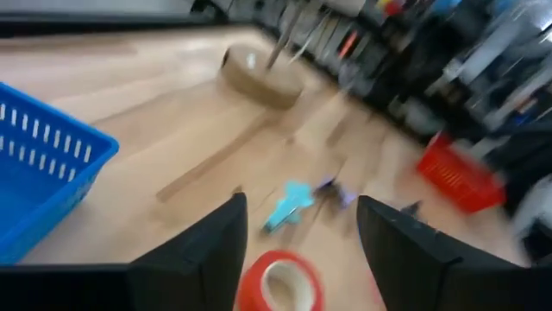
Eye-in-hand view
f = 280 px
Query: Check which of the point at [218, 237] and the point at [135, 92] is farther from the camera.
Result: point at [135, 92]
Query: Depth to the point at [221, 72], please. [mm]
Result: 516
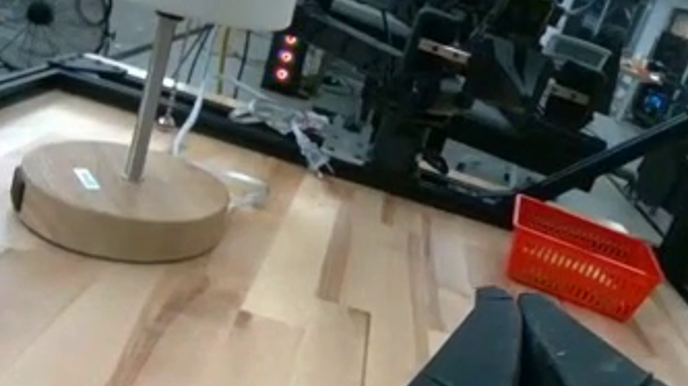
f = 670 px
Query: Check which of the point at [337, 290] and the point at [449, 271] is farther from the camera.
Result: point at [449, 271]
Query: Depth to the point at [686, 23], please. [mm]
Result: 4090
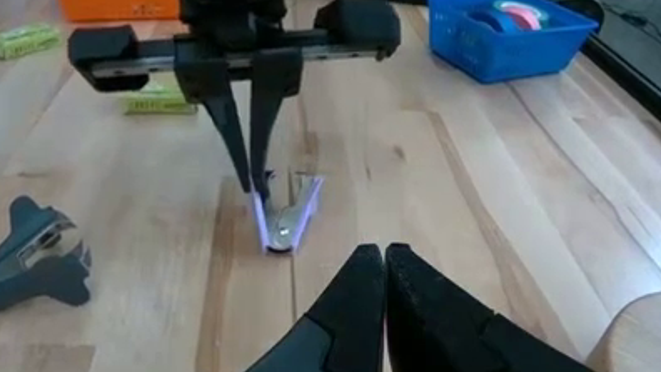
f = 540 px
Query: Check which of the point at [132, 102] and the point at [363, 327] is farther from the camera.
Result: point at [132, 102]
Query: Depth to the point at [12, 50], please. [mm]
Result: 451
